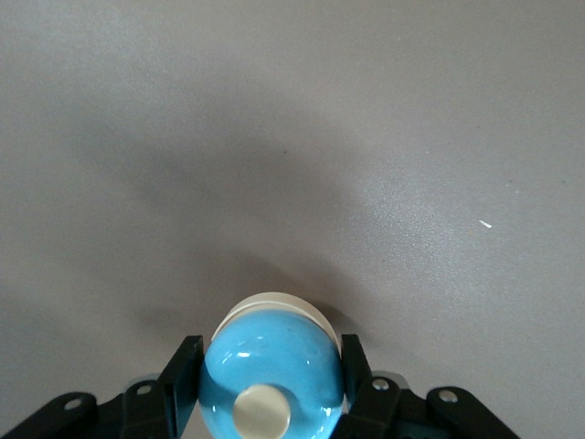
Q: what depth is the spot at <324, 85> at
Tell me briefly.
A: The spot at <324, 85> sits 17.1 centimetres from the camera.
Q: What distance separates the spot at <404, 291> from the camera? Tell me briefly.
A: The depth of the spot at <404, 291> is 17.7 centimetres.
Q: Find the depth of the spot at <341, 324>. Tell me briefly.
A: The z-distance from the camera to the spot at <341, 324> is 18.0 centimetres.
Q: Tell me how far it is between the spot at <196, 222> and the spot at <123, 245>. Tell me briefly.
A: Measured point to point, the spot at <196, 222> and the spot at <123, 245> are 4.1 centimetres apart.
